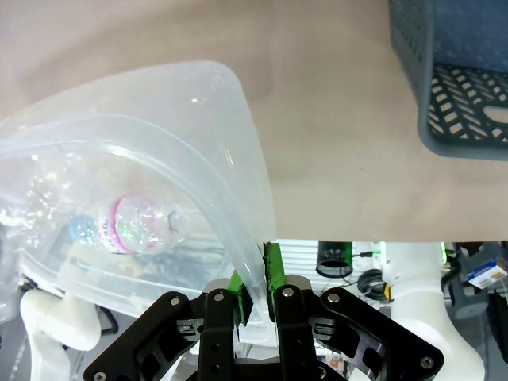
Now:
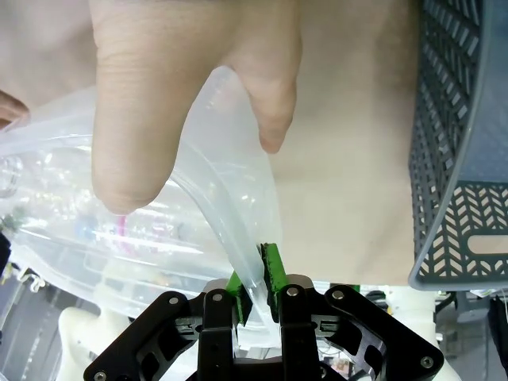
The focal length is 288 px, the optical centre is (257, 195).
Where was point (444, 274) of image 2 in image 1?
[465, 135]
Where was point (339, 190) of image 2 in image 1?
[316, 88]
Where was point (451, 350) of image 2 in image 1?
hidden
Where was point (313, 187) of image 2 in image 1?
[285, 87]
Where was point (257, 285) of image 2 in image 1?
moved
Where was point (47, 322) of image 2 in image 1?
hidden
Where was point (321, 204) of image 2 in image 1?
[297, 111]
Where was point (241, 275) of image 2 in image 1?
moved
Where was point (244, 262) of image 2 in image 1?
moved
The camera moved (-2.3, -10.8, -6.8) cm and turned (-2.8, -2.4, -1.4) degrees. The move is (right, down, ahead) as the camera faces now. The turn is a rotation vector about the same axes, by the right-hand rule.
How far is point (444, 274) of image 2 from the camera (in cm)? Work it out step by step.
Match in image 1: (465, 135)
Lens distortion: too large to triangulate
Estimated depth: about 20.4 cm
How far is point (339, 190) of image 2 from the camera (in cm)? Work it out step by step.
Match in image 1: (316, 88)
Lens distortion: too large to triangulate
Estimated depth: about 32.0 cm
